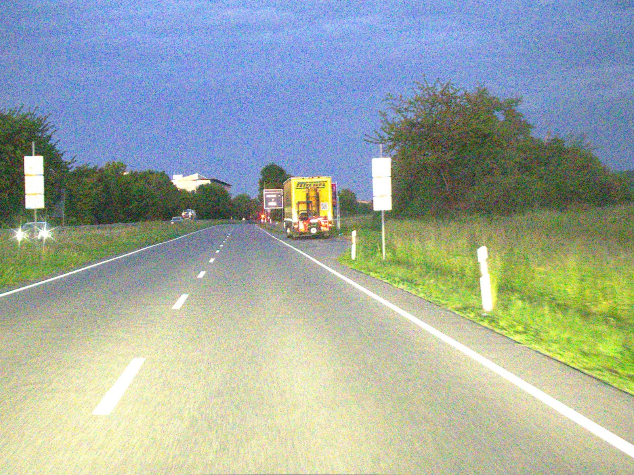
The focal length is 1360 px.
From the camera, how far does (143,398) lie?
11.4 m

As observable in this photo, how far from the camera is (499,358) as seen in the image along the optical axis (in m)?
14.6

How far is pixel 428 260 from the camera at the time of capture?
4048 centimetres

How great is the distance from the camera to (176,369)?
13.7 meters

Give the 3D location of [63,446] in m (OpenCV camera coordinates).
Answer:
(-1.72, 1.41, 9.18)

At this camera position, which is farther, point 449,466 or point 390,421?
point 390,421

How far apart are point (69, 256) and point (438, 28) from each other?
1378cm

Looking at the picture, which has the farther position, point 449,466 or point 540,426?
point 540,426

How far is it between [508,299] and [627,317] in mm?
4365

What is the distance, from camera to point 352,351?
15.4 meters

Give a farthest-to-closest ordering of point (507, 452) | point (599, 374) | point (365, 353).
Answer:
point (365, 353)
point (599, 374)
point (507, 452)

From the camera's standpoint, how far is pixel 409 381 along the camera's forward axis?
12793 mm

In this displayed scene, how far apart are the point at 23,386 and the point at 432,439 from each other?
443 cm

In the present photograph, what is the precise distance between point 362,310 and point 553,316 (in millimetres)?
3688

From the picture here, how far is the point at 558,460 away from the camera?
8.54 metres

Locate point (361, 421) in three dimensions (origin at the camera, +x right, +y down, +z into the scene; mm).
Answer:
(334, 1382, 10283)

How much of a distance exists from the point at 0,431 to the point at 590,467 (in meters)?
4.22

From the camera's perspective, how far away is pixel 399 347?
52.0 feet

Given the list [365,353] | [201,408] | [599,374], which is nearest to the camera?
[201,408]

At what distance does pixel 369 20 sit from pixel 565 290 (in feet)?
72.7

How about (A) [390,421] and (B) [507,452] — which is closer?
(B) [507,452]

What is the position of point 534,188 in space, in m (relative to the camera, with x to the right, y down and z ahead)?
(12.50, -2.79, 78.37)

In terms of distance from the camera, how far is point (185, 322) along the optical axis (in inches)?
773
